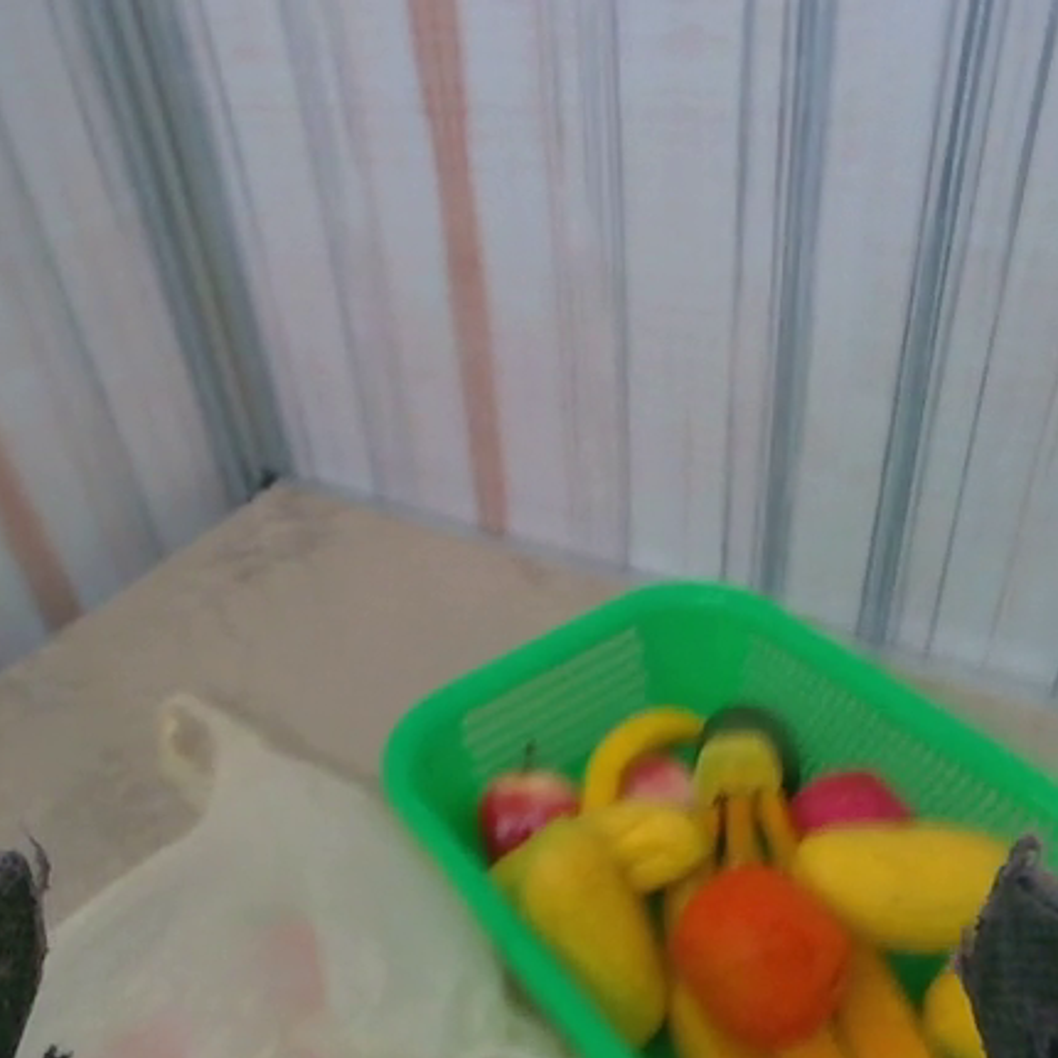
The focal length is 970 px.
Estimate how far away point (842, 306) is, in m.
0.62
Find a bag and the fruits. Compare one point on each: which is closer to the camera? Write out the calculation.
Bag: pixel (262, 987), depth ≈ 53.4 cm
Fruits: pixel (754, 936), depth ≈ 42.1 cm
Depths: 42.1 < 53.4
Answer: fruits
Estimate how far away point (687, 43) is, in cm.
58.8
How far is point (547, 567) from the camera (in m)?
0.83
